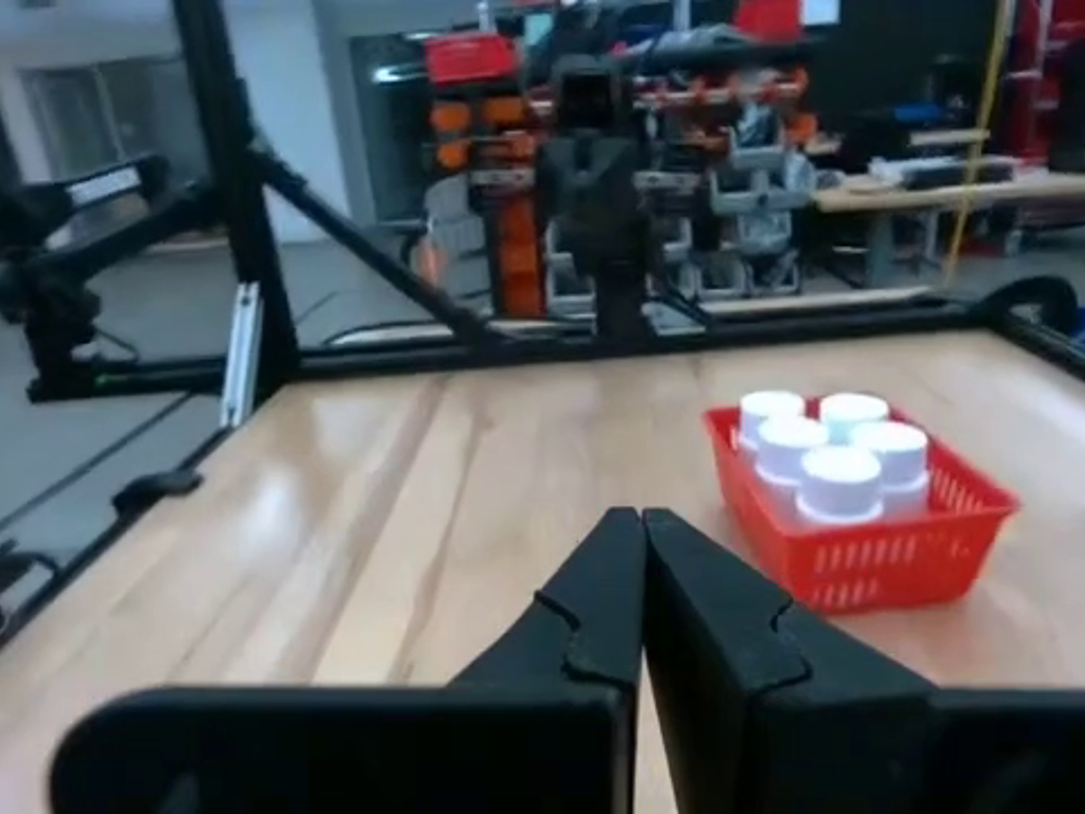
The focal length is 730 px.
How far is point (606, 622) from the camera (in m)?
0.07
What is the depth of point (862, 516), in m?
0.35
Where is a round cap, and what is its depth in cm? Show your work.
Position in the image: (889, 439)
Endpoints: (889, 421), (889, 485)
Size in the image = 485 - 421 = 64 px
Physical size: about 3.3 cm
Distance = focal length * physical size / size in the image = 730 * 3.3 / 64 = 37.6 cm
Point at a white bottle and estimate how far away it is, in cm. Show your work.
Position in the image: (839, 489)
Endpoints: (801, 486), (880, 486)
Size in the image = 880 - 801 = 79 px
Physical size: about 3.8 cm
Distance = focal length * physical size / size in the image = 730 * 3.8 / 79 = 35.1 cm
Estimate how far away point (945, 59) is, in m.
3.45
